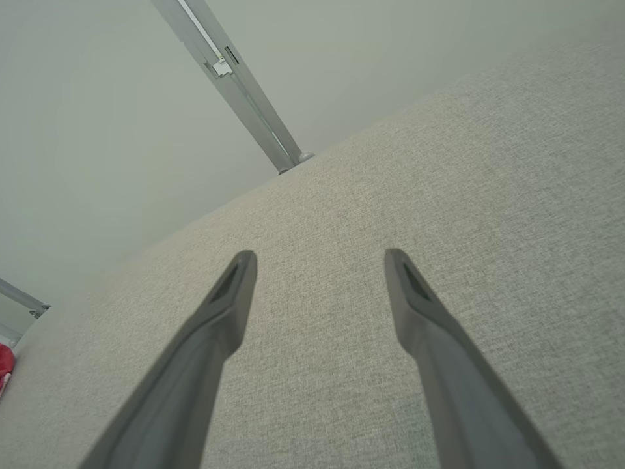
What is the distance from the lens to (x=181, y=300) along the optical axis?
32.4 centimetres

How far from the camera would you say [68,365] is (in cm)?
36.1

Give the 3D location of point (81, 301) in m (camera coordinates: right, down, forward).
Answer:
(-0.354, 0.104, 0.479)

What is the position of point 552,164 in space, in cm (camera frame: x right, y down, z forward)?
(16.1, -4.7, 21.4)

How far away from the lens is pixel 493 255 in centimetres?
19.2

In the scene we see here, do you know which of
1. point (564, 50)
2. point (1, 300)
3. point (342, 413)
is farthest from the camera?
point (1, 300)

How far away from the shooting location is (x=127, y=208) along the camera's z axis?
0.76 meters

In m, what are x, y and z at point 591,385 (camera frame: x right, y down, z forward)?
(0.119, 0.065, 0.134)

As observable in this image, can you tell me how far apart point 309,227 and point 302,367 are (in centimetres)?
12.9

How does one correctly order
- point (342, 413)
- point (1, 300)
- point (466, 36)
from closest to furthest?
point (342, 413) < point (466, 36) < point (1, 300)

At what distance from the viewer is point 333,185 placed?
1.064 ft

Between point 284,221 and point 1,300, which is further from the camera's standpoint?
point 1,300

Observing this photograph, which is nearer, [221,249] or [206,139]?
[221,249]

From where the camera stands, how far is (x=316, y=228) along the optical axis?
0.947ft

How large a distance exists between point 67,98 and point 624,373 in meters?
0.81

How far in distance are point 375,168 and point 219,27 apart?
0.42 m

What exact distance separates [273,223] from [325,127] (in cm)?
39.8

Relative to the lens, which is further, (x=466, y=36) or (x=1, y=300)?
(x=1, y=300)

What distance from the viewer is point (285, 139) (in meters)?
0.68

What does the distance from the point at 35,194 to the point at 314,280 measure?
32.03 inches

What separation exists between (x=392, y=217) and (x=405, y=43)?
45.4cm

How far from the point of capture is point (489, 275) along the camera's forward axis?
0.606 ft

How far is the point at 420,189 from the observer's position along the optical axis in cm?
25.7
